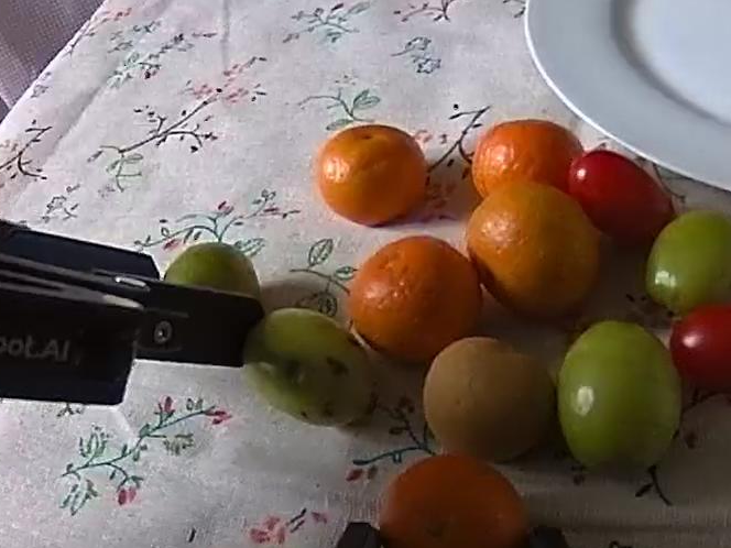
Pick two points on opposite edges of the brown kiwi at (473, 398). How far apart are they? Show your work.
Physical size ≈ 3.0 cm
Endpoints: (422, 391), (554, 409)
Size in the image = √((554 − 422)² + (409 − 391)²) = 133 px
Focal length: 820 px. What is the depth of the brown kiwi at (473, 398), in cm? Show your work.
Distance = focal length × physical size ÷ size in the image = 820 × 3.0 ÷ 133 = 18.5 cm
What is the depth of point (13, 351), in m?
0.122
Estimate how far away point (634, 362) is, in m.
0.171
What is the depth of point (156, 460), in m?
0.212
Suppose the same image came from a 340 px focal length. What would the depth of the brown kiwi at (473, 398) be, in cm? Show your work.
Distance = focal length × physical size ÷ size in the image = 340 × 3.0 ÷ 133 = 7.7 cm
